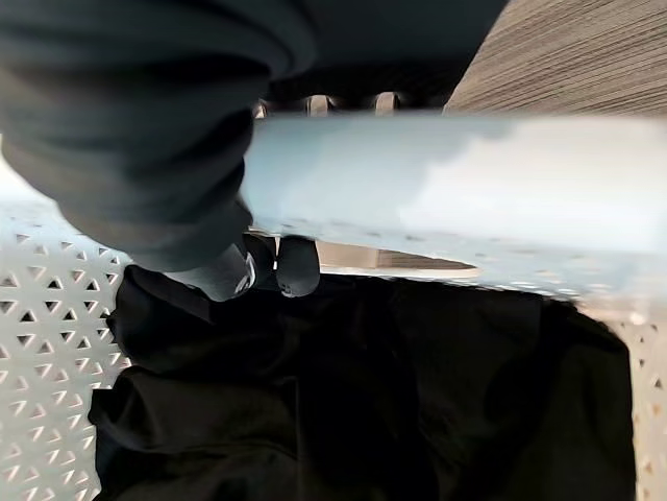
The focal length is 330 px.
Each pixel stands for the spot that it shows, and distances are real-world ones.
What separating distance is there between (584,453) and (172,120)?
227 mm

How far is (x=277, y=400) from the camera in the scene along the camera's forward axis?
19.3 cm

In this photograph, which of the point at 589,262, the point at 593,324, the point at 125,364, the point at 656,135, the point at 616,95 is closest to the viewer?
the point at 656,135

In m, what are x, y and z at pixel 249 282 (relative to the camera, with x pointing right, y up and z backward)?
(-0.020, -0.005, -0.096)

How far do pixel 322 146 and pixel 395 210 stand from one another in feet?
0.059

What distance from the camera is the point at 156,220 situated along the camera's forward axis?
51 millimetres

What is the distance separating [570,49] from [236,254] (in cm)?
82.9

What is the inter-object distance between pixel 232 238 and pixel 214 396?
6.27 inches

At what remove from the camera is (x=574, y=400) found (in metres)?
0.172

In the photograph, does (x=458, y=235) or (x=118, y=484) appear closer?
(x=458, y=235)

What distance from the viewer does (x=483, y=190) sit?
5.4 centimetres

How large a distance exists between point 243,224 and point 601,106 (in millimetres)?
756

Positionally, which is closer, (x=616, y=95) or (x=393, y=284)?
(x=393, y=284)

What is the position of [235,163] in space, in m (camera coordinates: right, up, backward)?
(-0.012, 0.016, -0.050)

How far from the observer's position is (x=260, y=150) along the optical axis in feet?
0.214

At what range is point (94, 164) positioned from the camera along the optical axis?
0.039m

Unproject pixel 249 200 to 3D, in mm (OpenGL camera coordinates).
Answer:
(-15, 14, -72)

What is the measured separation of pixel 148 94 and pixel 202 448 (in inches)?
8.04

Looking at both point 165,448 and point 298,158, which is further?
point 165,448

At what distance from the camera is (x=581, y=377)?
175 mm

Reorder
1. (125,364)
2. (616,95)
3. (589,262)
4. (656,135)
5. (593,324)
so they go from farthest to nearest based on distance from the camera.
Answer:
(616,95) → (125,364) → (593,324) → (589,262) → (656,135)

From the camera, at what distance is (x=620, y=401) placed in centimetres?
17.1

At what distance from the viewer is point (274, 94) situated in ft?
0.214
